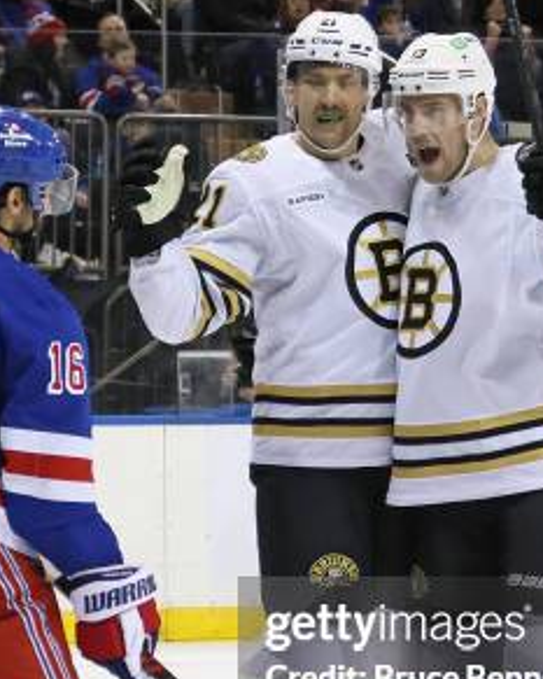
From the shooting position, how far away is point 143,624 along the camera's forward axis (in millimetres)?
6323

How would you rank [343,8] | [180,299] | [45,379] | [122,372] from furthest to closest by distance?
[343,8], [122,372], [180,299], [45,379]

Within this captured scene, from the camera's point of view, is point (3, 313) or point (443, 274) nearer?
point (3, 313)

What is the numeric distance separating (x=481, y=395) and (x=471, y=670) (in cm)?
57

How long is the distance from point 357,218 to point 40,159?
113cm

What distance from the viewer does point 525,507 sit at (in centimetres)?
731

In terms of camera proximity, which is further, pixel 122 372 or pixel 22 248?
pixel 122 372

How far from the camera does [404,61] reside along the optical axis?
24.6 ft

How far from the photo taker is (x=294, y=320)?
299 inches

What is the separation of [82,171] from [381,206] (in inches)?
325

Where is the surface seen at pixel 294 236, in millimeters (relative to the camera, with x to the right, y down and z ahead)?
(37, -164, 7592)

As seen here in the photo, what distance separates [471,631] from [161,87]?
8.54 m

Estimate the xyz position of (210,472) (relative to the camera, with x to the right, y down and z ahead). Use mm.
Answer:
(-197, 431, 15369)

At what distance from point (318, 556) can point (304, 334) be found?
38cm

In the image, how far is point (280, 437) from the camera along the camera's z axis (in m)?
7.52

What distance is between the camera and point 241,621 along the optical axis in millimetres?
15292

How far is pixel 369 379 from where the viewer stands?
24.7ft

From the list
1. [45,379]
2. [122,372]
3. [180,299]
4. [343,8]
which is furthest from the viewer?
[343,8]

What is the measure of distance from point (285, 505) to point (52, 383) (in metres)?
1.24

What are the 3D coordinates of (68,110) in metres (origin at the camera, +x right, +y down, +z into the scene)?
(-0.67, -0.76, 15.74)

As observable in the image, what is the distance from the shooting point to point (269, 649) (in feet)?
25.3

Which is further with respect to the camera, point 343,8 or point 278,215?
point 343,8

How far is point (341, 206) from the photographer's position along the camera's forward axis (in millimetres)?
7614
